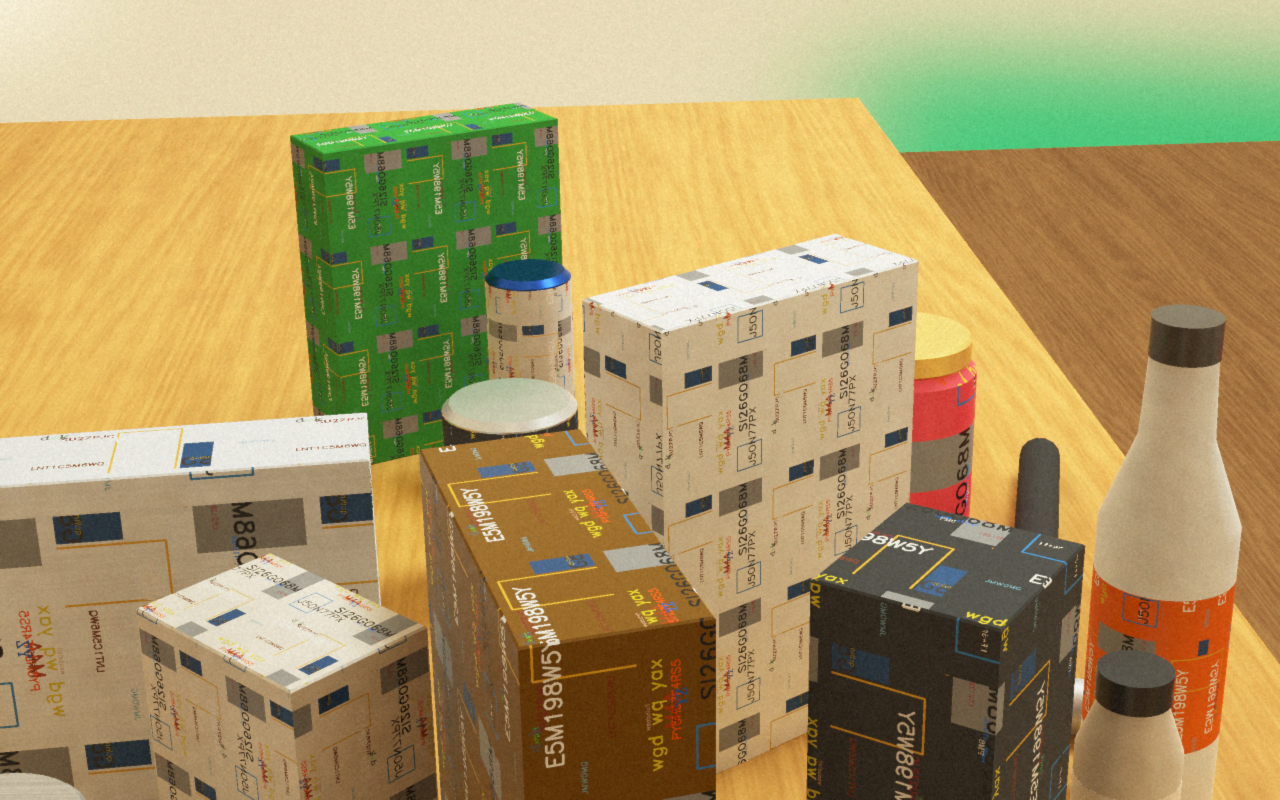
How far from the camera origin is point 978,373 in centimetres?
138.0

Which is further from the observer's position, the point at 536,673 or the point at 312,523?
the point at 312,523

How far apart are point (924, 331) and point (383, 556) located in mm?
337

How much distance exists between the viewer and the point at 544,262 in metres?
1.197

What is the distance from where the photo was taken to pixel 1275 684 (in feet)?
3.176

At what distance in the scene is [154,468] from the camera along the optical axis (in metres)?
0.815

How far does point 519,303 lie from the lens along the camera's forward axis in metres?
1.163

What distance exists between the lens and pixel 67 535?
31.99 inches

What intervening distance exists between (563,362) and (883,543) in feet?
1.769

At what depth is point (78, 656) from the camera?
32.81 inches

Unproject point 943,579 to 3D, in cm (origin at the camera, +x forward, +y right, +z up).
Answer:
(64.4, 10.1, -6.0)

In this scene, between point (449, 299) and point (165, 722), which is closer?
point (165, 722)

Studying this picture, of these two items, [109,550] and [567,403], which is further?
[567,403]

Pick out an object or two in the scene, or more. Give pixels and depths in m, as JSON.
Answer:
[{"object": "bottle", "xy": [1129, 732], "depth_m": 0.747}]

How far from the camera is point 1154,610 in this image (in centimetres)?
81.1

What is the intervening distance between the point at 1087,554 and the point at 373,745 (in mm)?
541

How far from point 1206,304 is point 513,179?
10.484ft

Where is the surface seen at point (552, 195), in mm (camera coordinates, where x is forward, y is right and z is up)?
(1249, -57, 133)
